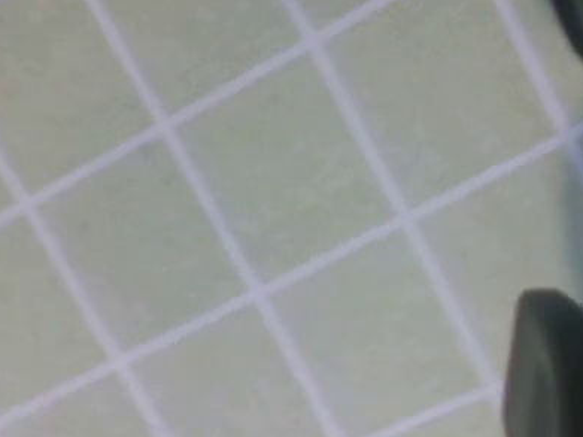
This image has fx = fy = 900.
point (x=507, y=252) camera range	22.0 centimeters
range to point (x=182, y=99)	21.6 centimeters
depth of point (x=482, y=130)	21.4 centimeters
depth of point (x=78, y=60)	21.5 centimeters
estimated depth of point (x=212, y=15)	21.1 centimeters
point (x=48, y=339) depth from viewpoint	23.4 centimeters
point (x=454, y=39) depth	20.9 centimeters
